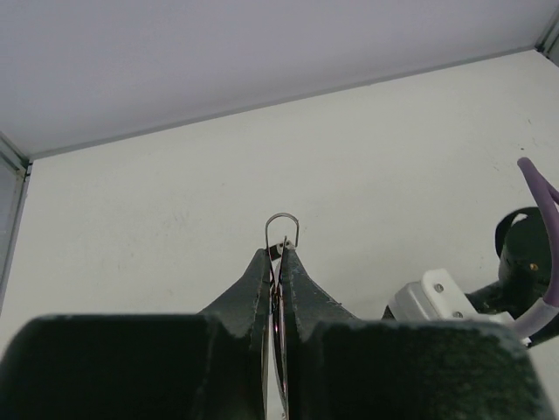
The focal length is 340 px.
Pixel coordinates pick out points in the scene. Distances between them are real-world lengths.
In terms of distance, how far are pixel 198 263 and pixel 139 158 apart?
267mm

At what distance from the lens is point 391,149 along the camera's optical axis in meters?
0.618

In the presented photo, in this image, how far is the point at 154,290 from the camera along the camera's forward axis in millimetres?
492

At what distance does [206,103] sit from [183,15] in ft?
0.565

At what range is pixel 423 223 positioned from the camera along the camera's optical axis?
1.729 ft

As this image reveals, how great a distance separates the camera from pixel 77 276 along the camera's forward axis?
1.684 feet

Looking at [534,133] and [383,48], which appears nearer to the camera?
[534,133]

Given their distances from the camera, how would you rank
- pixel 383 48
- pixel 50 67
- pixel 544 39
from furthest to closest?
1. pixel 544 39
2. pixel 383 48
3. pixel 50 67

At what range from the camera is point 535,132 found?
620mm

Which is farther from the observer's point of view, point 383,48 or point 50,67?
point 383,48

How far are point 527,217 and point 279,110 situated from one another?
535 millimetres

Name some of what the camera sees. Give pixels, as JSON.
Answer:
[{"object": "thin silver keyring", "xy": [283, 230]}]

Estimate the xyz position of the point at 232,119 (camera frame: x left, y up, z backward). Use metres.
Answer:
(0.095, 0.190, -0.694)

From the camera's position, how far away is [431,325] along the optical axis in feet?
0.112

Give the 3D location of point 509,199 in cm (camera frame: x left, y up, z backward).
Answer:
(-36.7, 2.3, -54.1)

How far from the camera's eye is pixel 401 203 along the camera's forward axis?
1.807ft

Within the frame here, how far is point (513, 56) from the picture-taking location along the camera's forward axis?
757mm

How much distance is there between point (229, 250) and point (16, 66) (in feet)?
1.515
